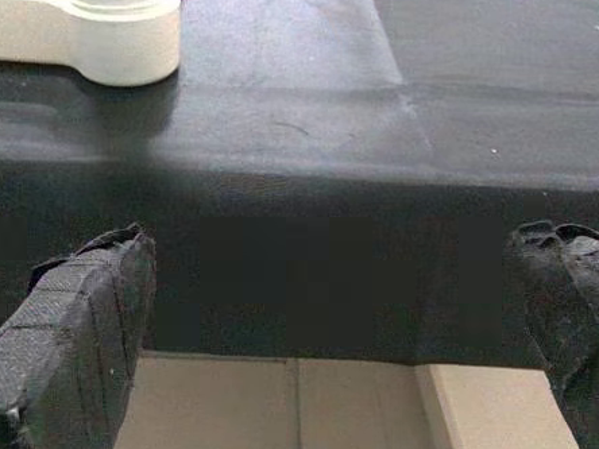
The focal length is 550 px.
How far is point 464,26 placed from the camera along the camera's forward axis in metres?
0.374

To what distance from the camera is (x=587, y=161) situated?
0.836 feet

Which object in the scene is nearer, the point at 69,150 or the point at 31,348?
the point at 31,348

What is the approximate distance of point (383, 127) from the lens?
0.264 m

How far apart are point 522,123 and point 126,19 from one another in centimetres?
20.4

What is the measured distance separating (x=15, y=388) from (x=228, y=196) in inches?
6.76

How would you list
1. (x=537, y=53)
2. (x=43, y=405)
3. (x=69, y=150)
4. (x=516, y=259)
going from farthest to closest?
(x=537, y=53), (x=69, y=150), (x=516, y=259), (x=43, y=405)

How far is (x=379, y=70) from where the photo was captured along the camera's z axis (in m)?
0.311

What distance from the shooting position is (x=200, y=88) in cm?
27.6

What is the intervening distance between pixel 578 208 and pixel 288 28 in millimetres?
206

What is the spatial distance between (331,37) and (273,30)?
1.47 inches

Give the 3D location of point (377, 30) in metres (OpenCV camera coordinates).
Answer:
(0.052, -0.129, 0.356)

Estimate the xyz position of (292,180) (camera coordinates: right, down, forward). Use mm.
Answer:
(-3, -19, 231)

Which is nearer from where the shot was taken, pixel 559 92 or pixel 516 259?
pixel 516 259

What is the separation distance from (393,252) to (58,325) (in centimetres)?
18.8

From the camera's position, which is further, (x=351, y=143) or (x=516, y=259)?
(x=351, y=143)

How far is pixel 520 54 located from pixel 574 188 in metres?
0.144

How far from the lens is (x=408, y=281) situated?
0.251 meters

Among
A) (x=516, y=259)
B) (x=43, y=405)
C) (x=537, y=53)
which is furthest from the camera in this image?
(x=537, y=53)

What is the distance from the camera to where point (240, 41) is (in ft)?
1.067

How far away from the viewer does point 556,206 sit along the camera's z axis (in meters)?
0.238

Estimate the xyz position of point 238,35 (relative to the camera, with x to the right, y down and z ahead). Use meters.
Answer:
(-0.038, -0.118, 0.332)

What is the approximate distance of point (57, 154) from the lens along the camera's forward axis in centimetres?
22.4
